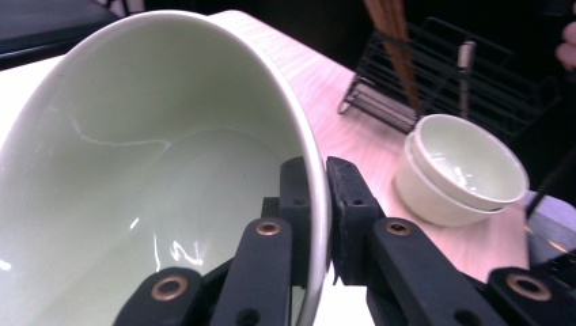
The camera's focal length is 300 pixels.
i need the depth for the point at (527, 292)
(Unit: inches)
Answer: I'd estimate 2.1 in.
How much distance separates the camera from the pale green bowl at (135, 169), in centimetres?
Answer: It's about 17.2 cm away.
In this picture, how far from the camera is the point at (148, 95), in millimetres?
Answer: It's roughly 159 mm from the lens.
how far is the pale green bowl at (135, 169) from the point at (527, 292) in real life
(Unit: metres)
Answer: Somewhere around 0.180 m.
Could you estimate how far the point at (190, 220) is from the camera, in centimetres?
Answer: It's 17.4 cm away.
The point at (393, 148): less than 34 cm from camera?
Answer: No
